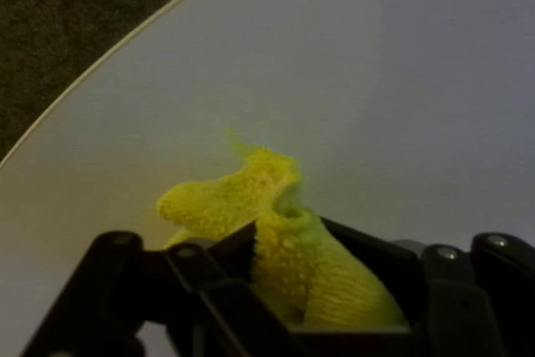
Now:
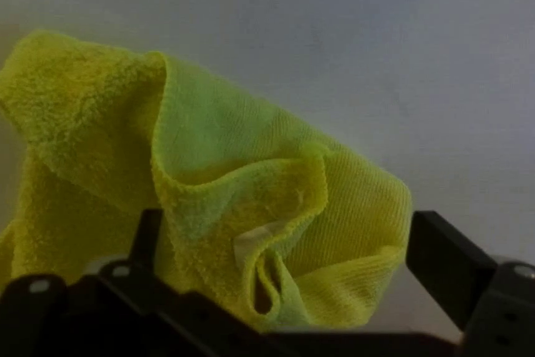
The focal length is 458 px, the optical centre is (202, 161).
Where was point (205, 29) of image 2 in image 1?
[385, 222]
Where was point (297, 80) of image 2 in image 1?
hidden
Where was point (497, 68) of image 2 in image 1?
out of view
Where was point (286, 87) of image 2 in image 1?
hidden
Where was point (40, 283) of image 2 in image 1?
on the gripper
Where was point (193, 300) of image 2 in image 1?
on the gripper
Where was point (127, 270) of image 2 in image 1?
on the gripper
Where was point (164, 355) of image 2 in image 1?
on the gripper
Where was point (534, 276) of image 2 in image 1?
on the gripper
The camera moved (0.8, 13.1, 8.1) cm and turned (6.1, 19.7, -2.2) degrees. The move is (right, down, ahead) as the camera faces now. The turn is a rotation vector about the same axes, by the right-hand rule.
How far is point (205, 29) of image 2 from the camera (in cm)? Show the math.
Match in image 1: (385, 222)
Lens distortion: small
With the camera's turn undone = (385, 222) rotated by (-6.1, -19.7, 2.2) degrees = (217, 271)
Disparity in y = 271 - 29 = 242 px
Pixels from centre = 271 - 161 = 110 px
Depth = (focal length * move down - pixels from centre * move ahead) / disparity = (458 * 13.1 - 110 * 8.1) / 242 = (5999.8 - 891) / 242 = 5108.8 / 242 = 21.1 cm
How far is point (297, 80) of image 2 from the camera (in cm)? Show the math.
Match in image 1: hidden, so can't triangulate
Depth ~ 22.5 cm
